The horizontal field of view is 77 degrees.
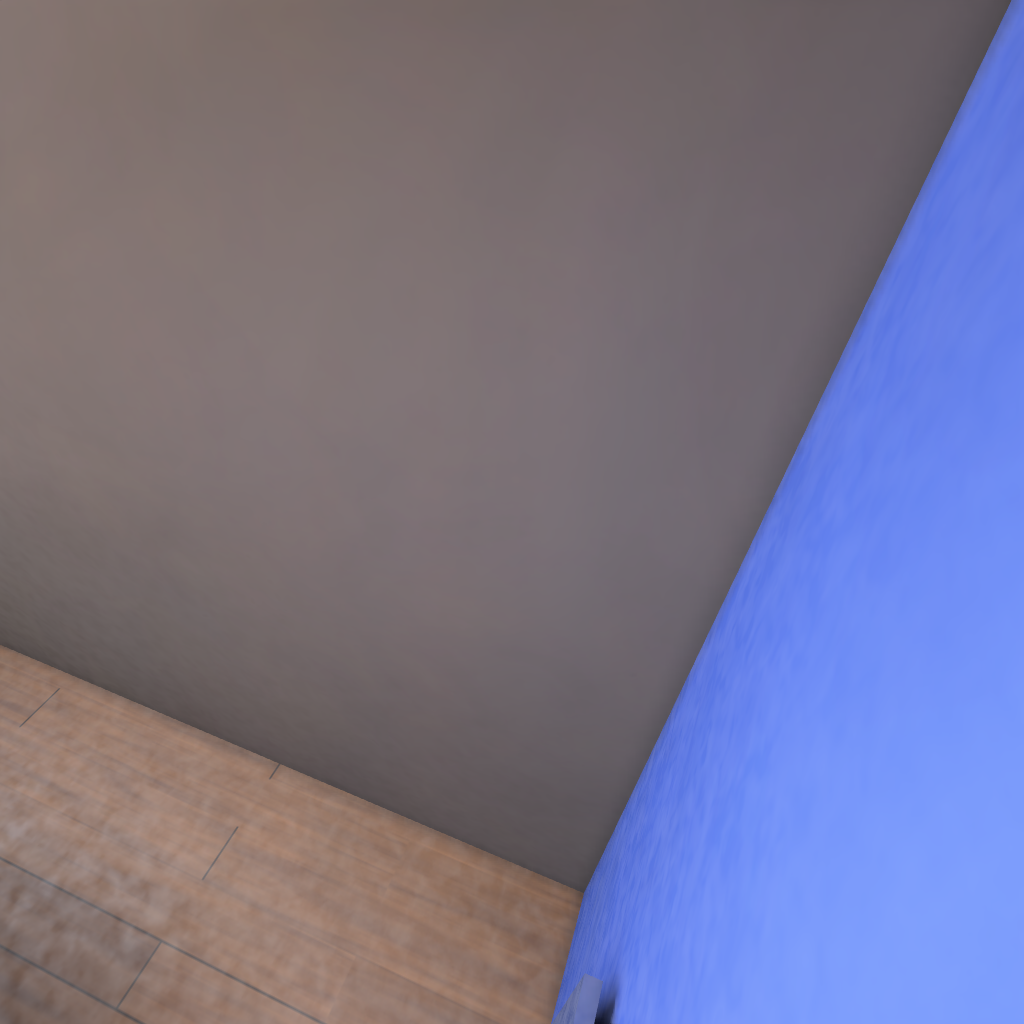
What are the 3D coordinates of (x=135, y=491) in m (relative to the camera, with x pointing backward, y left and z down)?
(-1.188, 0.702, -0.038)

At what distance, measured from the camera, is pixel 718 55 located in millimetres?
492

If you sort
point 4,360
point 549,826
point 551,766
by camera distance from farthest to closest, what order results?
point 549,826
point 551,766
point 4,360

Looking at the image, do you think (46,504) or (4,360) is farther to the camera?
(46,504)

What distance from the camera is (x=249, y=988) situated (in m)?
1.470

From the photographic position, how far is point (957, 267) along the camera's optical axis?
0.371 m

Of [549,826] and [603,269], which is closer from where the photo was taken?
[603,269]

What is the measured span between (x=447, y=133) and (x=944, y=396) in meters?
0.489

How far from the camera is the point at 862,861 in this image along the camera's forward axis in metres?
0.270

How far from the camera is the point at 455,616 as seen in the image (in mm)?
1084

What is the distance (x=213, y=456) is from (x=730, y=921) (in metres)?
0.953

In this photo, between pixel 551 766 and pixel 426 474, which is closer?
pixel 426 474

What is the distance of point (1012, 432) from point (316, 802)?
1900 mm

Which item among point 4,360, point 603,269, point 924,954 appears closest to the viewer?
point 924,954

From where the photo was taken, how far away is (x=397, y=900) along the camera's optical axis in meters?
1.623

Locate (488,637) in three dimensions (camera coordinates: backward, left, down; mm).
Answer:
(-1089, 40, 215)

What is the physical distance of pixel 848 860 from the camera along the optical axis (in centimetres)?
28.2

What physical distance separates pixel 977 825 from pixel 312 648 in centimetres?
128.0

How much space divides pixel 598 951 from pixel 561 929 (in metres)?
0.671

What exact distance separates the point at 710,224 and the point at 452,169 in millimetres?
251

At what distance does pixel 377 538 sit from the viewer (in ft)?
3.357

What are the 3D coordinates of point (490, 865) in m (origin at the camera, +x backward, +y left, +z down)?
(-1.700, 0.057, 0.943)

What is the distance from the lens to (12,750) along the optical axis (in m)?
1.823
